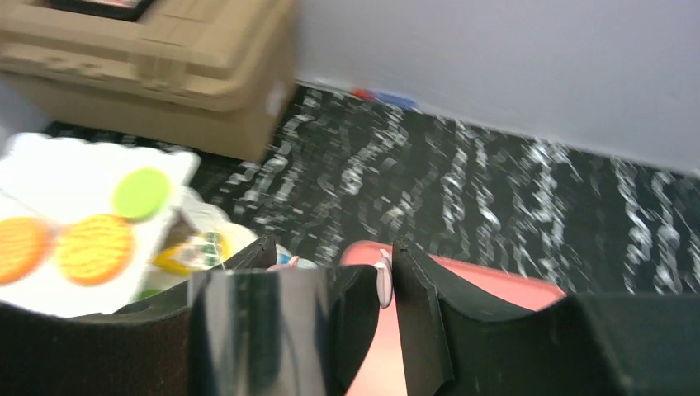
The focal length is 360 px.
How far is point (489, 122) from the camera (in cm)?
62.8
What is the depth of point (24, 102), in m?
0.65
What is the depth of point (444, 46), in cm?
55.8
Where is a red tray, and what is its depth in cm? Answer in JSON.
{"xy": [380, 379], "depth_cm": 43.0}
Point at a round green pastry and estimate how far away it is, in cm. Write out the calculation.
Pixel: (139, 197)
Edges: (128, 220), (153, 168)
Size in the image = sqrt((153 - 128)**2 + (220 - 168)**2) = 58 px
Actual size ~ 4.2 cm
Distance from the camera = focal length * actual size / size in the image = 360 * 4.2 / 58 = 26.1 cm
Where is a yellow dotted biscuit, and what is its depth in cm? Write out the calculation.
Pixel: (96, 243)
Edges: (58, 249), (133, 249)
Size in the image = 133 - 58 = 75 px
Actual size ~ 5.0 cm
Distance from the camera = focal length * actual size / size in the image = 360 * 5.0 / 75 = 24.0 cm
